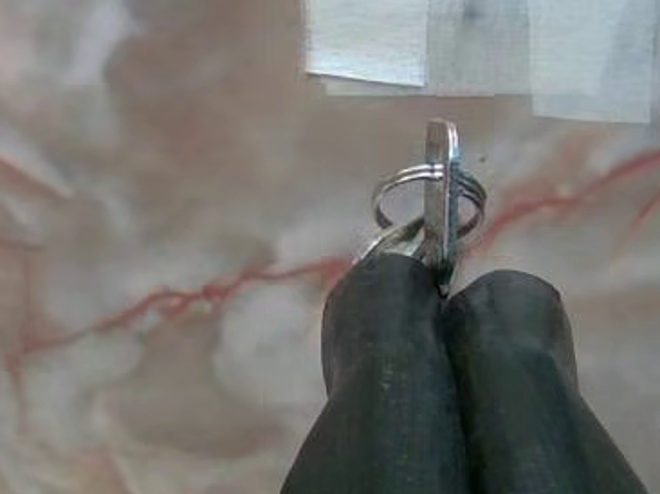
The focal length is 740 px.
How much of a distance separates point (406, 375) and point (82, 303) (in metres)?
0.21

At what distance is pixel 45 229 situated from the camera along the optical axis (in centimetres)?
25.2

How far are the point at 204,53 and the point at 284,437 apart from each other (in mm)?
148

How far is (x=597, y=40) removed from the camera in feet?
0.66

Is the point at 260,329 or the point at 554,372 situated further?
the point at 260,329

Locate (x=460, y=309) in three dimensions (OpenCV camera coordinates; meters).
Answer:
(0.017, 0.008, 0.092)

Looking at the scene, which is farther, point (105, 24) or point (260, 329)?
point (260, 329)

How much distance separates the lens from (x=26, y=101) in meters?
0.23

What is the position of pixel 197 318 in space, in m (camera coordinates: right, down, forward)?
(-0.047, 0.026, 0.262)

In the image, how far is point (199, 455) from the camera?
293 mm

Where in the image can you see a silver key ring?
[433,197]

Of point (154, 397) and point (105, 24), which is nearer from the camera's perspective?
point (105, 24)

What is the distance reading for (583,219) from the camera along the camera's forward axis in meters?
0.23

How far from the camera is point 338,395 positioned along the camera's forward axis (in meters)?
0.07

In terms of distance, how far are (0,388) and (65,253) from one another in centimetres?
7.2

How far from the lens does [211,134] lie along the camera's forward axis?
0.23m

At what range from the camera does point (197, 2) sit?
0.692ft

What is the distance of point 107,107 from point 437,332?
0.563 feet
